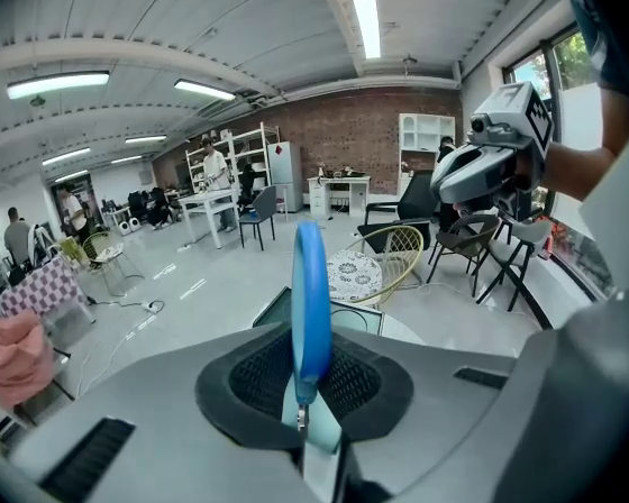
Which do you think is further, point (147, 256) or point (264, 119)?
point (264, 119)

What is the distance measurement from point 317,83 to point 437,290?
5.745 m

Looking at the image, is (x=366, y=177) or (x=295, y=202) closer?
(x=366, y=177)

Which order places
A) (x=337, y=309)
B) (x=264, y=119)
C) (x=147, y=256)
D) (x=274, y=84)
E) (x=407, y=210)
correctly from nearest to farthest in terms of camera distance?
(x=337, y=309), (x=407, y=210), (x=147, y=256), (x=274, y=84), (x=264, y=119)

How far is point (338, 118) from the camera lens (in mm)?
4122

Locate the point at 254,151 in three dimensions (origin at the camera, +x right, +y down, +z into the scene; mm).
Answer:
(-1841, -3143, 4541)

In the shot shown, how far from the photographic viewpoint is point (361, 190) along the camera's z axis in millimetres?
4376

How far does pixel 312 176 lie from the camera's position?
17.140 feet

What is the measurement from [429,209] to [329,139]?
4195 millimetres

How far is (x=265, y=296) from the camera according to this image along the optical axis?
198.0 centimetres

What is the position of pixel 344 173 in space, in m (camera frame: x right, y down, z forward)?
(0.823, -2.083, 4.245)

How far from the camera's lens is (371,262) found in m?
1.282

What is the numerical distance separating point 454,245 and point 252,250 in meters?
3.089

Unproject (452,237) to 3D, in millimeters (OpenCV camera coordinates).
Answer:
(1803, -157, 1909)

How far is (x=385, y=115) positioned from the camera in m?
3.707

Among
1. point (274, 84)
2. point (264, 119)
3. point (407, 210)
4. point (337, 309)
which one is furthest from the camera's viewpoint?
point (264, 119)

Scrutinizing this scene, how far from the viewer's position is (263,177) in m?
5.145

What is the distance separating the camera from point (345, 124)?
163.30 inches

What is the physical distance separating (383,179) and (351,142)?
144.7 cm

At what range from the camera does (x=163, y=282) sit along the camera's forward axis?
2159mm

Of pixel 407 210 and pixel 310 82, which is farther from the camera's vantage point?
pixel 310 82

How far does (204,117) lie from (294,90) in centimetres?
341.4

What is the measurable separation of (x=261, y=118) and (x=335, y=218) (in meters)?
4.474
